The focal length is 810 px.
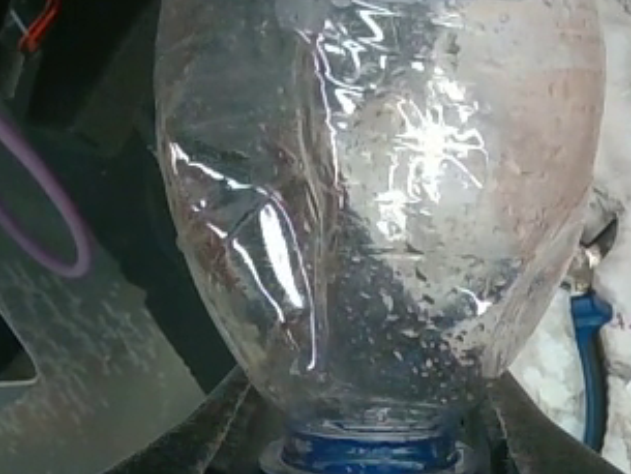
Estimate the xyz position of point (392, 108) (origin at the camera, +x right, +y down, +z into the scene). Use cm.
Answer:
(0.9, -1.5, 9.8)

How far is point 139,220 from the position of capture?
0.477 metres

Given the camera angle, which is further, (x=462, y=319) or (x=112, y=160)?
(x=112, y=160)

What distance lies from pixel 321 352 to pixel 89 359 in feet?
1.421

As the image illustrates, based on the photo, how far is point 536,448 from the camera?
9.1cm

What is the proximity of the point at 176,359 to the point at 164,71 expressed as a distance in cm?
39.3

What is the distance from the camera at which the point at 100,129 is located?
0.155 m

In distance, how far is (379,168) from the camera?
99 millimetres

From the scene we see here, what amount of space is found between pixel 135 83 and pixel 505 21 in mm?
81

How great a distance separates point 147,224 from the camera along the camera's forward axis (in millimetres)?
475

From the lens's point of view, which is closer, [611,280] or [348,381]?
[348,381]

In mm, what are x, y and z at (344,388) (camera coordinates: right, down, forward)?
(4, 20, 105)

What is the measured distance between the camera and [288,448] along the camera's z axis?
112 mm

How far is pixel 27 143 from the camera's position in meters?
0.495

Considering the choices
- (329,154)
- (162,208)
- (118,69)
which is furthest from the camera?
(162,208)

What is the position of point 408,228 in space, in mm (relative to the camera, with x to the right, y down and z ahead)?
(12, -1, 99)

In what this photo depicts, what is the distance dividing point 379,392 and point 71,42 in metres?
0.085

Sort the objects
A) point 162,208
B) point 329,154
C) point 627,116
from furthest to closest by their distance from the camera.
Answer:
point 162,208 → point 627,116 → point 329,154

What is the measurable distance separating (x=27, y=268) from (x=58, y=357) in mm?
58

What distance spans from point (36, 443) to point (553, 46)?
511 mm

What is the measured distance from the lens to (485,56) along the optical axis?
9.9 cm

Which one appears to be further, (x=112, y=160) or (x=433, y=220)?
(x=112, y=160)

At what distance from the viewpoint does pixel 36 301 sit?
20.31 inches
